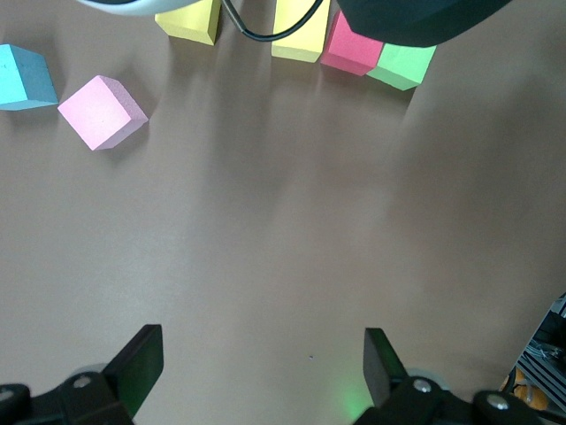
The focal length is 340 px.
- I need the image direction: is the yellow block located at column 303, row 44 up or down from the pink block located at column 103, row 112 in this shot?
= up
- Taking the yellow block located at column 303, row 44 as the fixed target, in which direction, right or left, must the green cube located at column 401, row 66 travel within the frame?
= left
- In the frame, is the pink block located at column 103, row 112 left or right of the gripper jaws?
= left
